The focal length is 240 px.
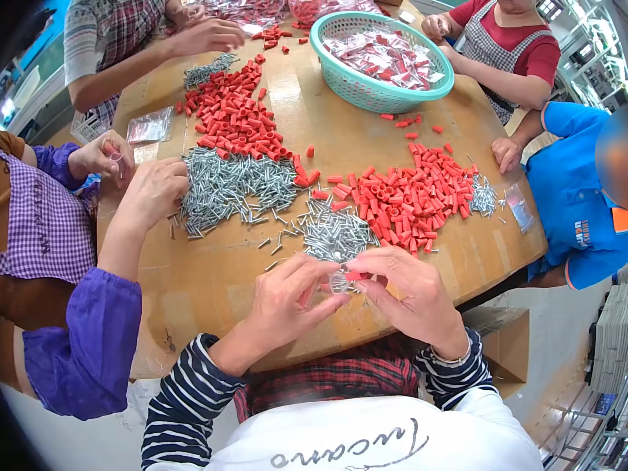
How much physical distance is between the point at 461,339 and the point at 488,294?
21.17 inches

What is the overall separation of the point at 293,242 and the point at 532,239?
1.764 feet

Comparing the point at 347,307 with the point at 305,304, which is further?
the point at 347,307

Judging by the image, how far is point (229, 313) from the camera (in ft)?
1.018

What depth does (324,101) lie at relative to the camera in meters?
0.395

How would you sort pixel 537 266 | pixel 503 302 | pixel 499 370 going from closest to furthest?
pixel 537 266 → pixel 499 370 → pixel 503 302

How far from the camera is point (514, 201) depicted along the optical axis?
0.404 m

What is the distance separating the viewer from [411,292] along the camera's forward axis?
19.5 cm

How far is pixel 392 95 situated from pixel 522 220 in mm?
405

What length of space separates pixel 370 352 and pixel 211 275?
28.1cm

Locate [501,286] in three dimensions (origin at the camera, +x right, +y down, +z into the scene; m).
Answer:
(0.601, 0.170, 0.594)

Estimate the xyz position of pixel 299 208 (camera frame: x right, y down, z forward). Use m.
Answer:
(-0.022, -0.039, 0.349)

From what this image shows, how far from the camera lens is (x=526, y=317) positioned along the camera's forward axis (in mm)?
633

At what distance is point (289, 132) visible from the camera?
1.234ft

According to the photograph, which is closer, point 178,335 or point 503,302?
point 178,335

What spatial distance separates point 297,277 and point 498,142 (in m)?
0.535

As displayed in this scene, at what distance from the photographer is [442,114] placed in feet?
1.411

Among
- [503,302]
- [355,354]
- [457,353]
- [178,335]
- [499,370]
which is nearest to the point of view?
[457,353]

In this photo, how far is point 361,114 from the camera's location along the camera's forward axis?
0.400m

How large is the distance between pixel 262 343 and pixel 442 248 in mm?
314

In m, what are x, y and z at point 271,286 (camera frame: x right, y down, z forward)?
(-0.043, 0.051, 0.238)

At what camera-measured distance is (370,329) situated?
0.322 m
